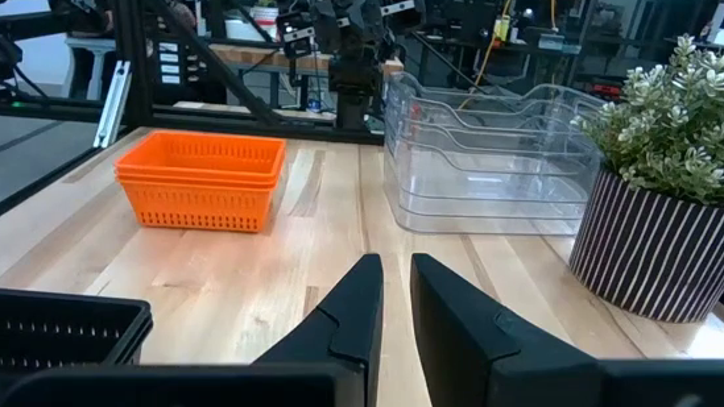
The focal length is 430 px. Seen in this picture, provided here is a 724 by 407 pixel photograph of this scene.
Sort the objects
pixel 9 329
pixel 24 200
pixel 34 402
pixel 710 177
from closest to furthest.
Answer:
pixel 34 402, pixel 9 329, pixel 710 177, pixel 24 200

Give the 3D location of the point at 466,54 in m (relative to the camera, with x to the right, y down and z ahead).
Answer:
(0.886, -1.267, 3.645)

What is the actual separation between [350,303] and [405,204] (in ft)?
1.343

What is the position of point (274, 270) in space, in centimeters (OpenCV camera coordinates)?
(-7.8, 6.0, 38.4)

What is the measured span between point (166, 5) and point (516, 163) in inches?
21.61

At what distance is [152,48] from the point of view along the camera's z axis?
26.73 inches

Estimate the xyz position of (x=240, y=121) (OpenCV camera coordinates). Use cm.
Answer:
(-20.1, -13.5, 71.3)

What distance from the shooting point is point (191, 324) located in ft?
1.029

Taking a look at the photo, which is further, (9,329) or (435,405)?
(9,329)

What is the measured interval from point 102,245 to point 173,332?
5.70 inches

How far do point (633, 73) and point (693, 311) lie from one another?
0.215m

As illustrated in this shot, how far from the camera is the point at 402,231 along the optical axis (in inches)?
18.59

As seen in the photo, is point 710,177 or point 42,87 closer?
point 710,177

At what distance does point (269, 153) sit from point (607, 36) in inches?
173.78

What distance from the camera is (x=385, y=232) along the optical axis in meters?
0.465

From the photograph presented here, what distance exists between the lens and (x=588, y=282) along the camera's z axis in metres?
0.402

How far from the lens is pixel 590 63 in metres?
4.010

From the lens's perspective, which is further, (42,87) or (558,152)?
(42,87)

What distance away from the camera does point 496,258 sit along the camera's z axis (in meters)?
0.436

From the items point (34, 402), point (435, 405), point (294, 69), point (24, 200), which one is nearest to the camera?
point (34, 402)

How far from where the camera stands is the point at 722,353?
0.337 meters

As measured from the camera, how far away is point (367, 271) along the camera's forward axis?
9.3cm

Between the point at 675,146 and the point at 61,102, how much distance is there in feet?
2.752
